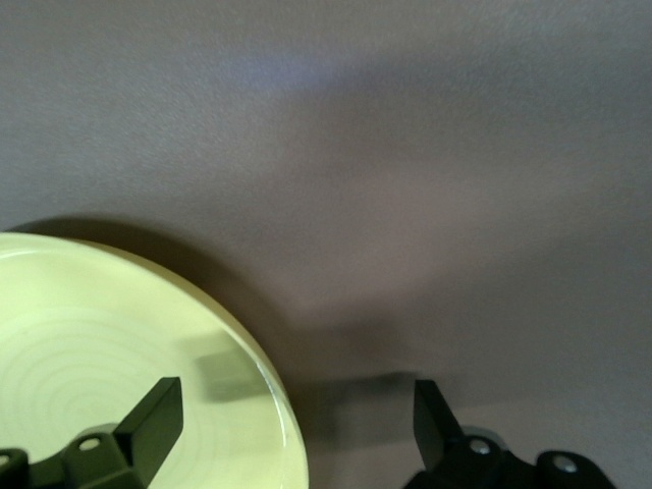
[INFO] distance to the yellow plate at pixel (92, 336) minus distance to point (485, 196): 1.0 inches
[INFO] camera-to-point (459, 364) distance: 5.7 inches
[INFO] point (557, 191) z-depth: 4.9 inches
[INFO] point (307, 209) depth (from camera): 5.2 inches
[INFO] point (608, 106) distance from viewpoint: 4.5 inches
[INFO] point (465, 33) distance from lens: 4.4 inches
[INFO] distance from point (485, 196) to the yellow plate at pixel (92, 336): 6.0 inches
